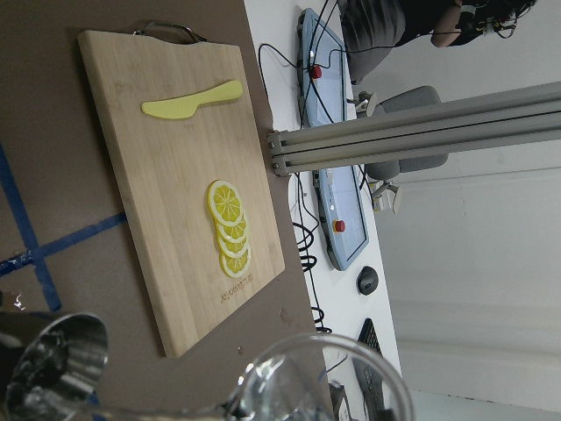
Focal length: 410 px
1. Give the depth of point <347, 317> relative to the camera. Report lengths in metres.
1.100 metres
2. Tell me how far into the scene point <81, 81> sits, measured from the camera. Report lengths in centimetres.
36.8 centimetres
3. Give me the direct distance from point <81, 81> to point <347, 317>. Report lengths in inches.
36.0 inches
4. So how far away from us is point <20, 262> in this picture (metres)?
0.314 metres
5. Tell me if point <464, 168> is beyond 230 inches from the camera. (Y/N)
N
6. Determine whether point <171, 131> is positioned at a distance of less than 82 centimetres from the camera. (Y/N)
Y
